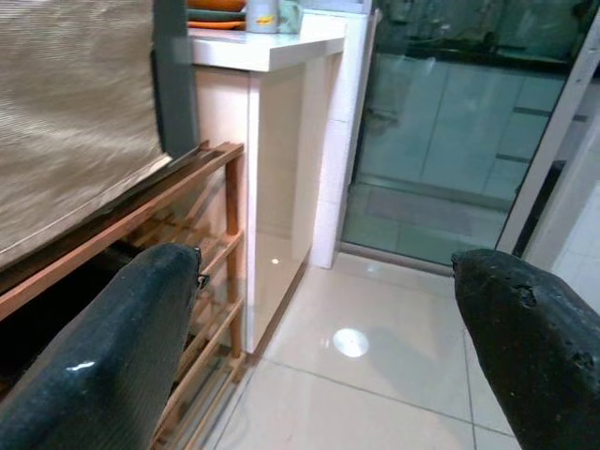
The camera sees the spot at (323, 47) at a depth of 888 mm.
Out of the spot at (139, 310) and the spot at (246, 335), closest to the camera is the spot at (139, 310).
The distance from the spot at (70, 245) to the spot at (263, 384) is 738 mm.
The photo places the spot at (160, 101) at a depth of 473 mm.
The depth of the spot at (263, 384) is 985 mm.
